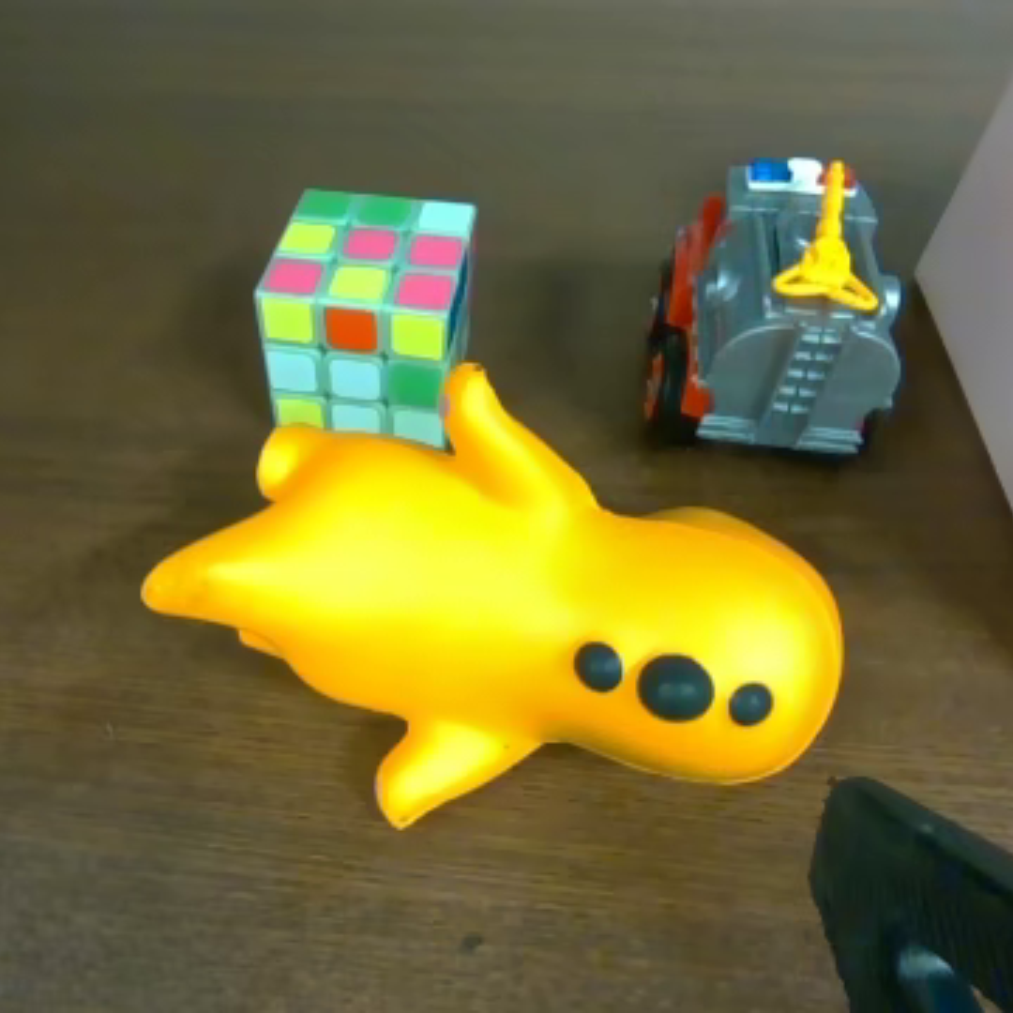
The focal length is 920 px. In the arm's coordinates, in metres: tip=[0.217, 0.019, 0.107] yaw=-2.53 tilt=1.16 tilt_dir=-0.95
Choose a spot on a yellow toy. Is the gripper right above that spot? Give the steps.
Yellow toy: at (516, 617)
Spot straight below the gripper: below the image
Error right in the image: about 0.025 m
Error up in the image: about 0.068 m
Image right, in the arm's axes = (cos(yaw), sin(yaw)) = (cos(-2.53), sin(-2.53)) = (-0.819, -0.574)
Image up, in the arm's axes = (-sin(yaw), cos(yaw)) = (0.574, -0.819)
Move = error right * image right + error up * image up = 0.025 * (-0.819, -0.574) + 0.068 * (0.574, -0.819) = (0.019, -0.070) m
Goal = tip + move = (0.217, 0.019) + (0.019, -0.070) = (0.236, -0.051) m
Distance to move = sqrt(0.019^2 + (-0.070)^2) = 0.073 m
Lined up (within 0.02 m)? 0.073 >= 0.02, so no
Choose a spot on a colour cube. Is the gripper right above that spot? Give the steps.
Colour cube: at (367, 279)
Spot straight below the gripper: below the image
Error right in the image: about -0.009 m
Error up in the image: about 0.181 m
Image right, in the arm's axes = (cos(yaw), sin(yaw)) = (cos(-2.53), sin(-2.53)) = (-0.819, -0.574)
Image up, in the arm's axes = (-sin(yaw), cos(yaw)) = (0.574, -0.819)
Move = error right * image right + error up * image up = -0.009 * (-0.819, -0.574) + 0.181 * (0.574, -0.819) = (0.111, -0.143) m
Goal = tip + move = (0.217, 0.019) + (0.111, -0.143) = (0.328, -0.124) m
Distance to move = sqrt(0.111^2 + (-0.143)^2) = 0.181 m
Lined up (within 0.02 m)? 0.181 >= 0.02, so no
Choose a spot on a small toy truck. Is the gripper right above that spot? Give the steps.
Small toy truck: at (772, 313)
Spot straight below the gripper: below the image
Error right in the image: about 0.093 m
Error up in the image: about 0.148 m
Image right, in the arm's axes = (cos(yaw), sin(yaw)) = (cos(-2.53), sin(-2.53)) = (-0.819, -0.574)
Image up, in the arm's axes = (-sin(yaw), cos(yaw)) = (0.574, -0.819)
Move = error right * image right + error up * image up = 0.093 * (-0.819, -0.574) + 0.148 * (0.574, -0.819) = (0.009, -0.175) m
Goal = tip + move = (0.217, 0.019) + (0.009, -0.175) = (0.226, -0.156) m
Distance to move = sqrt(0.009^2 + (-0.175)^2) = 0.175 m
Lined up (within 0.02 m)? 0.175 >= 0.02, so no
